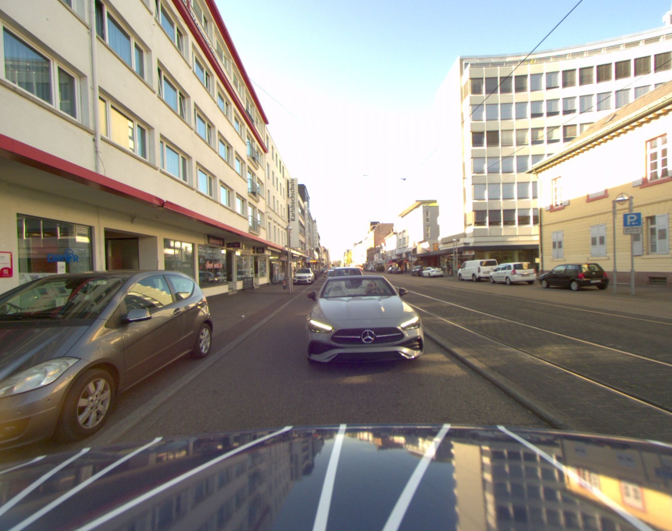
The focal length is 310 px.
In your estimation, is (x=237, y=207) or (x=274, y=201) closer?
(x=237, y=207)

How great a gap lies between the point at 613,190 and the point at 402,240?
57.2m

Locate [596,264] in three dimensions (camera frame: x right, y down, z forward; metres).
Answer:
(16.68, -0.03, 19.13)

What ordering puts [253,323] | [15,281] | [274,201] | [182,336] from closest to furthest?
1. [182,336]
2. [15,281]
3. [253,323]
4. [274,201]

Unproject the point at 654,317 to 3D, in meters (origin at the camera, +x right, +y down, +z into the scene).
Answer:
(9.31, 1.51, 8.66)

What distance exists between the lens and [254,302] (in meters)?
15.6

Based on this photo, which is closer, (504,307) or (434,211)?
(504,307)

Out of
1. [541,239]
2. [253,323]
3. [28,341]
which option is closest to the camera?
[28,341]

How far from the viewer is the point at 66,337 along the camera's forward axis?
3.12 meters

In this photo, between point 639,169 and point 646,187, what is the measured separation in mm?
1134

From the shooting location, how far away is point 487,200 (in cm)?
3695

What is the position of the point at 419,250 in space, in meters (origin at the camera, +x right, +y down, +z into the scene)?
(16.87, -3.04, 61.47)

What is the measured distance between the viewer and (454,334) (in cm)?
686

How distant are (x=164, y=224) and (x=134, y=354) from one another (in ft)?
29.3

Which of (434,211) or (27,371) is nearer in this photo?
(27,371)

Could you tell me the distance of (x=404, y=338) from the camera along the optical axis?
4.48 metres

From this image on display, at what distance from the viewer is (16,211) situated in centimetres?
647

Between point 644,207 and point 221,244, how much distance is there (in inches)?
905

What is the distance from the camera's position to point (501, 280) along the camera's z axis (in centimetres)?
2301

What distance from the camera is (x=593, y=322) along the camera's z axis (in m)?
7.65

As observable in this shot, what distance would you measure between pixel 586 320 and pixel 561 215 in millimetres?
18012

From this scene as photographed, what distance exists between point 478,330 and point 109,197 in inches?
351

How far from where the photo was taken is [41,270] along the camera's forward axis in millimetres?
8637
